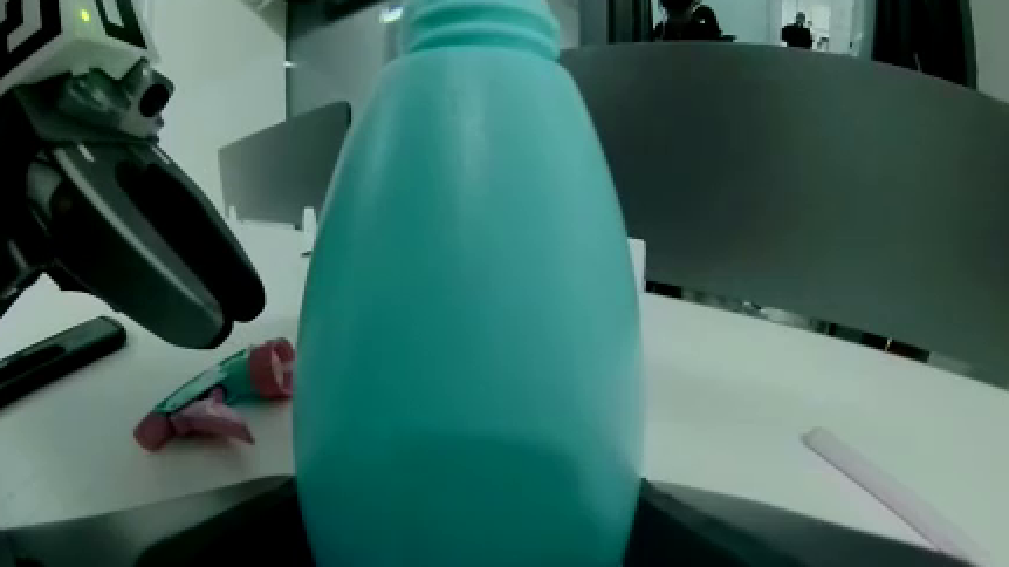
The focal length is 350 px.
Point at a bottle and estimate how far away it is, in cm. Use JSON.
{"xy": [469, 378], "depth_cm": 5.1}
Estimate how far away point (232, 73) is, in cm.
113.2
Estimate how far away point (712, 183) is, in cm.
27.7
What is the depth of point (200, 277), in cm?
15.8
